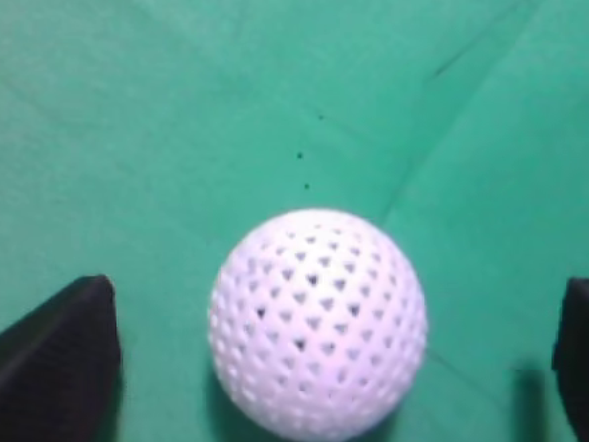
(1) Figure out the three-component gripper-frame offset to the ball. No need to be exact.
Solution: left by 0 centimetres; up by 1 centimetre; back by 1 centimetre
